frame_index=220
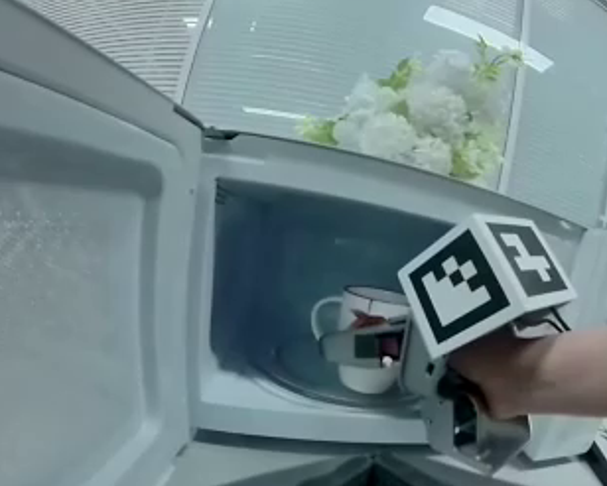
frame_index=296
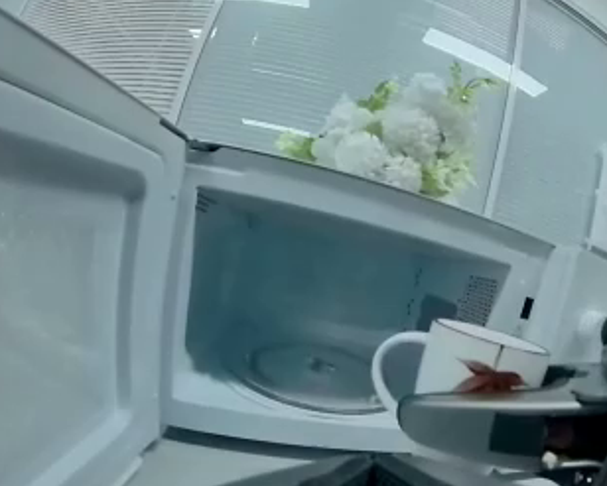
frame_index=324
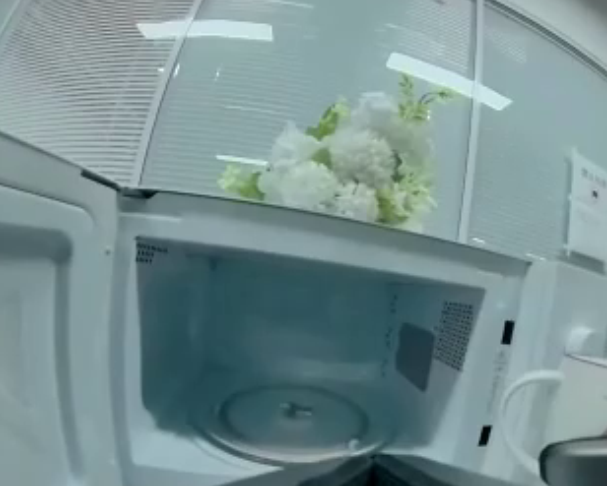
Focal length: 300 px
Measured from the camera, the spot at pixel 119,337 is 0.196 meters away.
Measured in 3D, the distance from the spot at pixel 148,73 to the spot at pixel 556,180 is 1.588 meters.
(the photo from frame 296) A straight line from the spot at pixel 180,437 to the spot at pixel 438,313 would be 0.332 meters long.
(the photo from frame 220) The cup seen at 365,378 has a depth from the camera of 0.247 meters.
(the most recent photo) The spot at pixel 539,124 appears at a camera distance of 1.007 meters.
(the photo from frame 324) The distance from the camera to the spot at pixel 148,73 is 0.996 meters.
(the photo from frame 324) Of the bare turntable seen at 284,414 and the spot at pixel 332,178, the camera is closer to the spot at pixel 332,178.
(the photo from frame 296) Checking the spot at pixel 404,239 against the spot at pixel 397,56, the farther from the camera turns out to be the spot at pixel 397,56.
